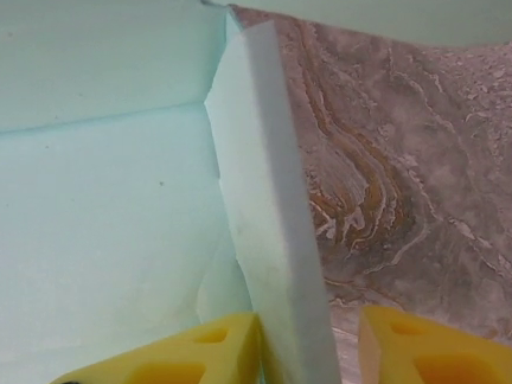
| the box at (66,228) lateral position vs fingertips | left by 0.05 m |
